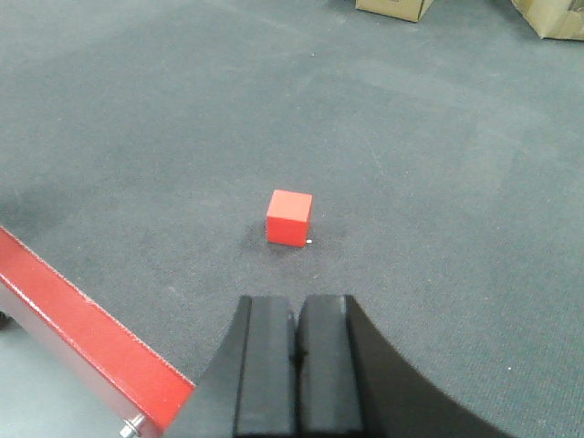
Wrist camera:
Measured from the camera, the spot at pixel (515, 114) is 57.1 centimeters away.
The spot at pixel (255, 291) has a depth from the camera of 36.5 centimeters.
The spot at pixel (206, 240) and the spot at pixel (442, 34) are 55.2 centimeters apart.
